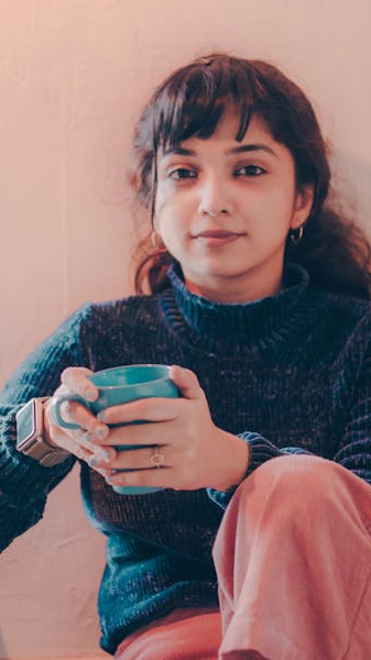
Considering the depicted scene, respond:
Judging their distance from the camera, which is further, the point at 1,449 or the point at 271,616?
the point at 1,449

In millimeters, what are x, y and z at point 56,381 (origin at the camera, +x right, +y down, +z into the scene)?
(-166, 66, 1366)

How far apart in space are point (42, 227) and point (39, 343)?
17 centimetres

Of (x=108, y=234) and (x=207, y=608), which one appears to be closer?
(x=207, y=608)

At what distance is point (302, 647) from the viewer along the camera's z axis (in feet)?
3.19

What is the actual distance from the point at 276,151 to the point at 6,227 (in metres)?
0.41

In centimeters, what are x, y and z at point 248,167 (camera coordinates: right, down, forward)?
(8, -21, 137)

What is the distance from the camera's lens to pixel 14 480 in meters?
1.23

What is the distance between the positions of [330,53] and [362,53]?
0.15ft

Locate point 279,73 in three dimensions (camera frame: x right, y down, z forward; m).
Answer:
(0.12, -0.34, 1.41)

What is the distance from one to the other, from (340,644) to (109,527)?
45 centimetres

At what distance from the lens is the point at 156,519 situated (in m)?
1.31

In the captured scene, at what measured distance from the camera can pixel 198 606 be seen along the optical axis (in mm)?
1279

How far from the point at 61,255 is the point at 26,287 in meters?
0.07

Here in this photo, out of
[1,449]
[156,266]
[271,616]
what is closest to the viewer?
[271,616]

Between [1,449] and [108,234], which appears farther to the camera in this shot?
[108,234]

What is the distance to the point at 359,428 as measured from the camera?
1.28 m

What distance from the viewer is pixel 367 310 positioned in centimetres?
139

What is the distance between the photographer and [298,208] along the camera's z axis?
4.73 feet

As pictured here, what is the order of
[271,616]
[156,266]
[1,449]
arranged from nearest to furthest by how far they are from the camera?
[271,616] → [1,449] → [156,266]

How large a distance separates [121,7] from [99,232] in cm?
32

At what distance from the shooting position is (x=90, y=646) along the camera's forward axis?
5.04ft

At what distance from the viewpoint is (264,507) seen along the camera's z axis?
1.01 metres
